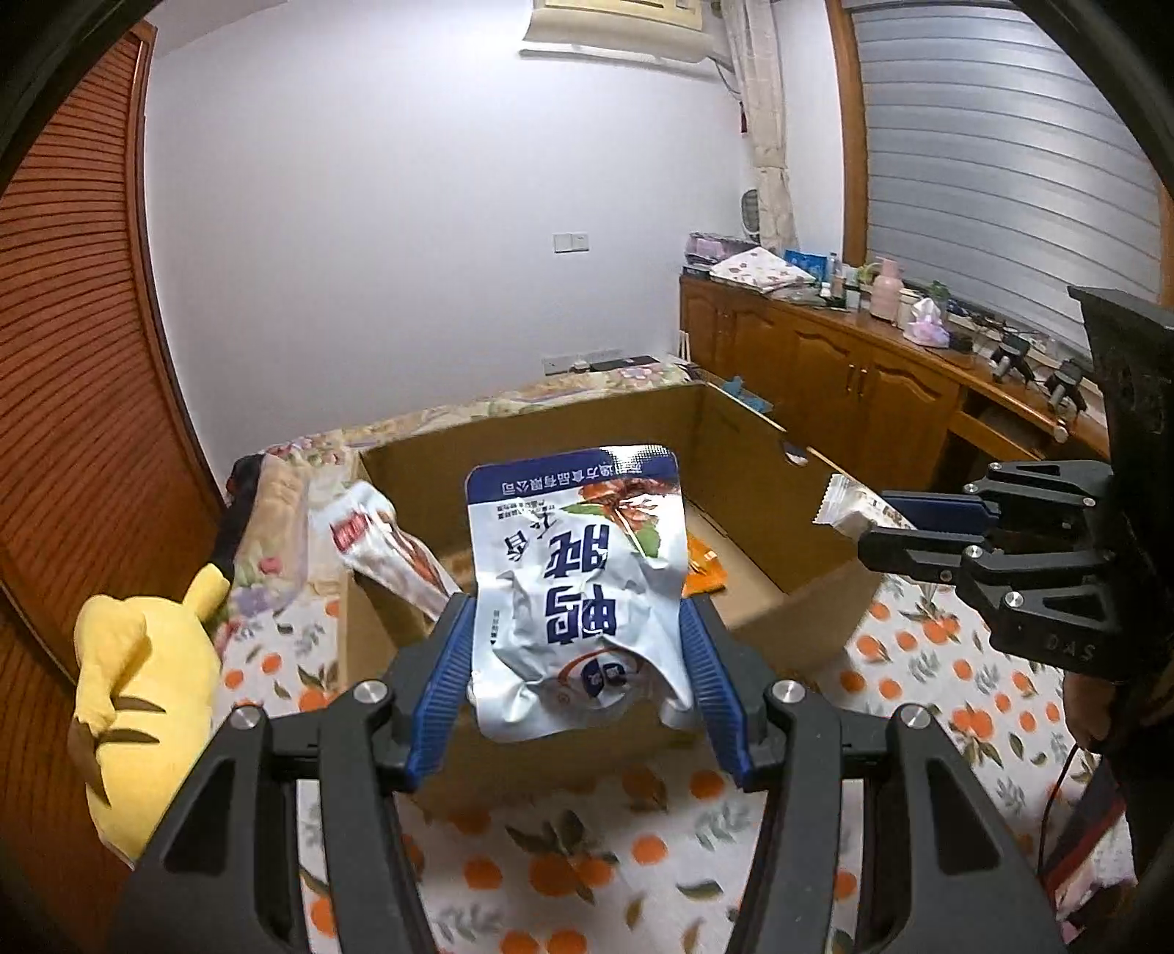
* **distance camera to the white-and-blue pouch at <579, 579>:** 11.6 centimeters.
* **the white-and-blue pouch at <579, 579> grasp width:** 5.6 centimeters.
